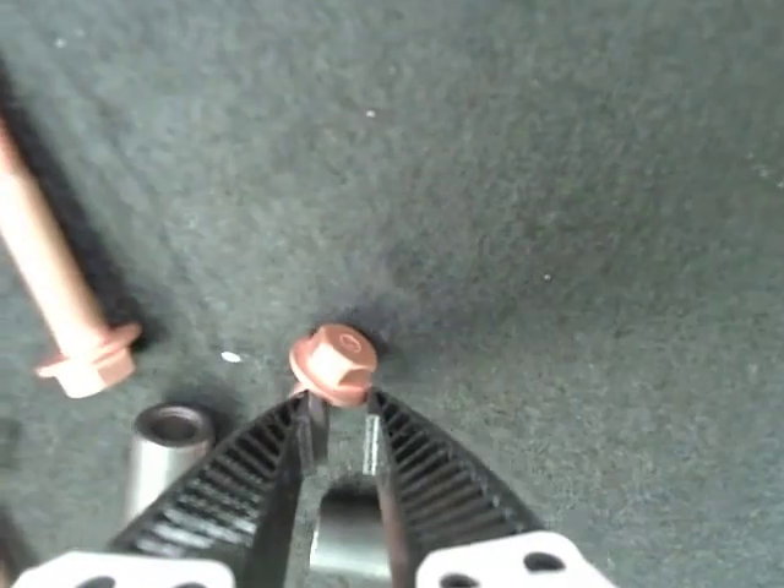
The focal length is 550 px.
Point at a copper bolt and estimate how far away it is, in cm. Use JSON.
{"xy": [333, 363], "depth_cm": 11.4}
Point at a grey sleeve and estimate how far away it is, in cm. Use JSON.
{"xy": [164, 445], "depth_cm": 12.8}
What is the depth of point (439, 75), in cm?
10.7
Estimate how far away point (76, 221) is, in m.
0.119
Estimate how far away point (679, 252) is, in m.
0.122
